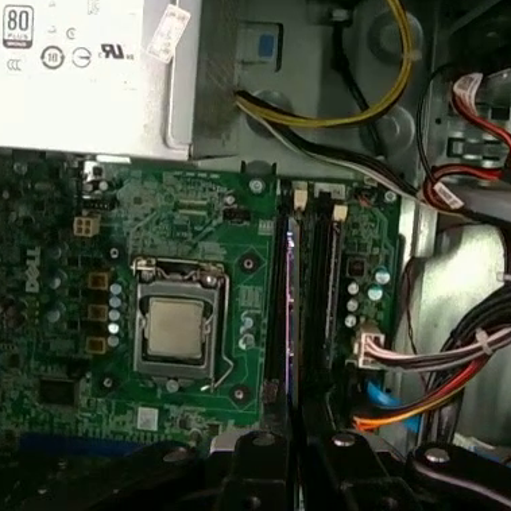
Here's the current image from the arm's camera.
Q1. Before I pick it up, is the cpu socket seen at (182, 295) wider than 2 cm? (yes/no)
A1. Yes.

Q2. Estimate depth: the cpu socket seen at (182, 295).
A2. Around 29.3 cm.

